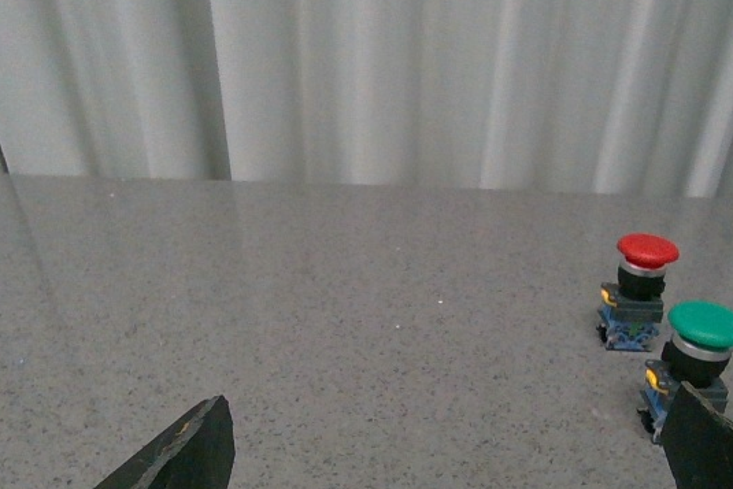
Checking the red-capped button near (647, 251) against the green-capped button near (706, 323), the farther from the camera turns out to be the red-capped button.
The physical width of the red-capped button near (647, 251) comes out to 4 cm.
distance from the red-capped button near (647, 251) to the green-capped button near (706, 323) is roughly 8 cm
